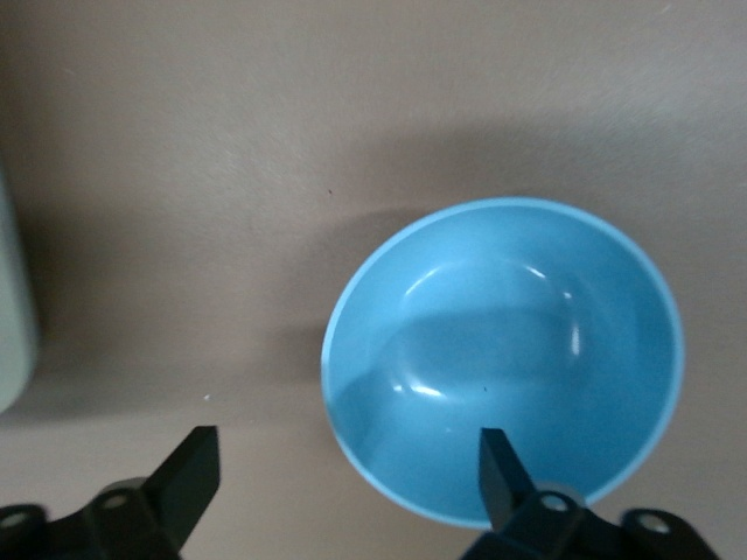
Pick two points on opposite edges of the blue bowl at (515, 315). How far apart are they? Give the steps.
Real size ~ 14.4 cm
Opposite edges: (325, 401), (677, 317)
Size in pixels = sqrt((677 - 325)**2 + (401 - 317)**2) = 362 px
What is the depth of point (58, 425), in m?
0.236
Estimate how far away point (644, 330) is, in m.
0.187
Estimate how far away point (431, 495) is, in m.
0.191
